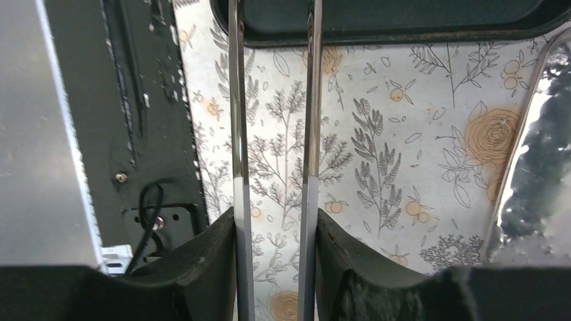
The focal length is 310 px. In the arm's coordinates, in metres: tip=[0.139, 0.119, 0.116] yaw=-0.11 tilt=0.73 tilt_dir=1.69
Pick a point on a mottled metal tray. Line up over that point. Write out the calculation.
Mottled metal tray: at (534, 234)
Spot straight below the gripper: (304, 175)
Offset right in the image ≈ 0.172 m
Offset up in the image ≈ -0.040 m
Image right, in the arm's axes = (cos(yaw), sin(yaw)) = (cos(-0.11), sin(-0.11)) = (0.994, -0.110)
Image up, in the arm's axes = (-sin(yaw), cos(yaw)) = (0.110, 0.994)
Move = offset right × image right + offset up × image up = 0.172 × (0.994, -0.110) + (-0.040) × (0.110, 0.994) = (0.167, -0.059) m
New position = tip + move = (0.139, 0.119) + (0.167, -0.059) = (0.306, 0.060) m
Distance to move = √(0.167² + (-0.059)²) = 0.177 m
Already lined up (within 0.02 m)? 0.177 ≥ 0.02, so no
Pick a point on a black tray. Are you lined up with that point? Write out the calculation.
Black tray: at (365, 22)
Spot straight below the gripper: (304, 175)
Offset right in the image ≈ 0.044 m
Offset up in the image ≈ 0.115 m
Image right, in the arm's axes = (cos(yaw), sin(yaw)) = (cos(-0.11), sin(-0.11)) = (0.994, -0.110)
Image up, in the arm's axes = (-sin(yaw), cos(yaw)) = (0.110, 0.994)
Move = offset right × image right + offset up × image up = 0.044 × (0.994, -0.110) + 0.115 × (0.110, 0.994) = (0.056, 0.109) m
New position = tip + move = (0.139, 0.119) + (0.056, 0.109) = (0.195, 0.228) m
Distance to move = √(0.056² + 0.109²) = 0.123 m
Lined up (within 0.02 m)? 0.123 ≥ 0.02, so no
